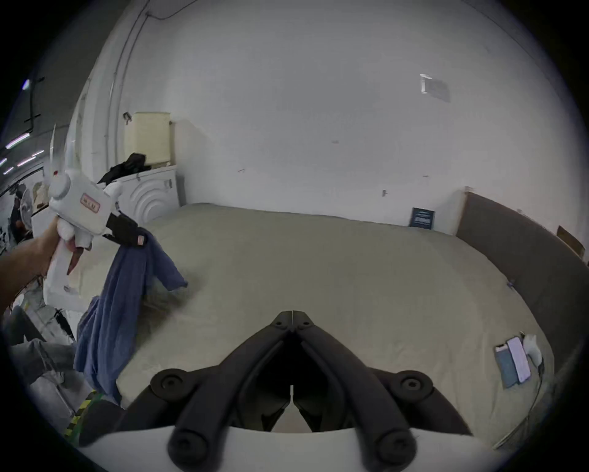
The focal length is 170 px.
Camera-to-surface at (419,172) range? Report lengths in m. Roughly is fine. 0.86 m
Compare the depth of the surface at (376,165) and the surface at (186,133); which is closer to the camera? the surface at (376,165)
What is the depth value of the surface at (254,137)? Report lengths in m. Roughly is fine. 1.04 m
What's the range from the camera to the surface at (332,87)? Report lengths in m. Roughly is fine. 0.79 m
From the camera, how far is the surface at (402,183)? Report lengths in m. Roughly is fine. 0.92 m
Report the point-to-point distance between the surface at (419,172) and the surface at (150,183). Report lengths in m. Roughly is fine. 1.82 m
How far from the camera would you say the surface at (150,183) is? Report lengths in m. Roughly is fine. 0.93 m
